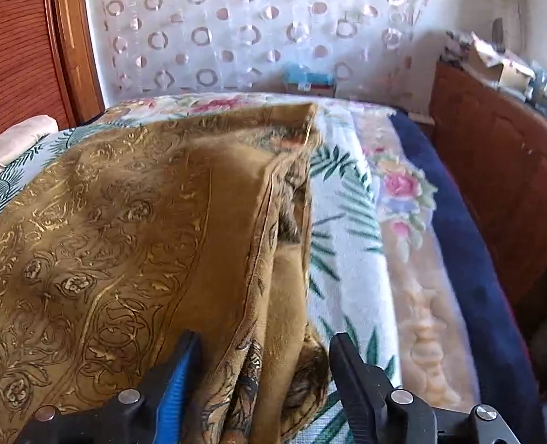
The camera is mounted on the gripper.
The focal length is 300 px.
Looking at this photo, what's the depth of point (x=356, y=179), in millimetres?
309
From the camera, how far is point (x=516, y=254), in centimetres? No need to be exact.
100
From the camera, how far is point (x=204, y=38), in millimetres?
1767
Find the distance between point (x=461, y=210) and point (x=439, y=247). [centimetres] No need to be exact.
21
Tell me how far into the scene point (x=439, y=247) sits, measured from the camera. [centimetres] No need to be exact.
62
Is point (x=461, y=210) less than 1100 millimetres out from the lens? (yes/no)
yes
